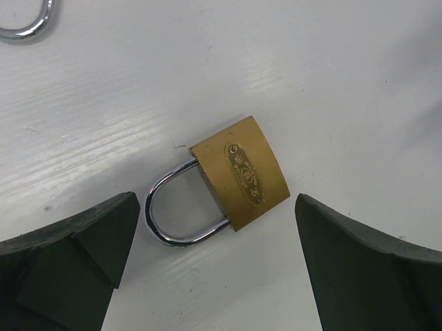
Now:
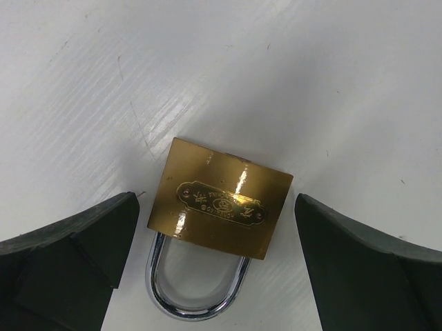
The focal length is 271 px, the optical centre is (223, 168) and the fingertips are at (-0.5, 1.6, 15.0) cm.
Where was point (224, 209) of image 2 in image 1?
[245, 178]
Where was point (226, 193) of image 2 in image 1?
[253, 170]
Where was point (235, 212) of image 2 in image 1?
[248, 185]
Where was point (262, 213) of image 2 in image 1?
[260, 200]
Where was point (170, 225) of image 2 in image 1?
[207, 159]
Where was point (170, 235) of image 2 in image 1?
[201, 165]
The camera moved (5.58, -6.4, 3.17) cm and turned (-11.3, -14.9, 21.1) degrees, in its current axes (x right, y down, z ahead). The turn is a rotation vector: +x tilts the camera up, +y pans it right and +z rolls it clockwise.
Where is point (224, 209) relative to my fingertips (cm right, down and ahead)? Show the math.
In image 1: (245, 178)
Lens distortion: small
Without the rotation = (245, 178) rotated by (11.3, 14.9, -21.1) degrees = (311, 101)
Parallax in y = 101 - 209 = -108 px
Pixels from centre = 101 - 168 = -67 px
Depth = (focal length × move down - pixels from centre × move ahead) / parallax = (271 × (-6.4) - (-67) × 3.17) / (-108) = (-1734.4 - (-212.39)) / (-108) = -1522.01 / (-108) = 14.1 cm
Right of the camera = (x - centre x) × depth / focal length = (224 - 223) × 14.1 / 271 = 0.1 cm
Down from the camera = (y - centre y) × depth / focal length = (209 - 168) × 14.1 / 271 = 2.1 cm
From the fingertips = (right, down, depth) - fingertips = (0.1, 2.1, 14.1) - (-0.5, 1.6, 15.0) = (0.6, 0.5, -0.9) cm
Would closing now pinch that exact spot? yes
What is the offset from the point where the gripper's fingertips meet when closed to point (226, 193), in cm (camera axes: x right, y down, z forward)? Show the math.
In image 1: (253, 170)
Lens distortion: small
Without the rotation = (253, 170) rotated by (11.3, 14.9, -21.1) degrees = (317, 89)
Parallax in y = 89 - 193 = -104 px
Pixels from centre = 89 - 168 = -79 px
Depth = (focal length × move down - pixels from centre × move ahead) / parallax = (271 × (-6.4) - (-79) × 3.17) / (-104) = (-1734.4 - (-250.43)) / (-104) = -1483.97 / (-104) = 14.3 cm
Right of the camera = (x - centre x) × depth / focal length = (226 - 223) × 14.3 / 271 = 0.2 cm
Down from the camera = (y - centre y) × depth / focal length = (193 - 168) × 14.3 / 271 = 1.3 cm
From the fingertips = (right, down, depth) - fingertips = (0.2, 1.3, 14.3) - (-0.5, 1.6, 15.0) = (0.7, -0.3, -0.7) cm
Would closing now pinch that exact spot? yes
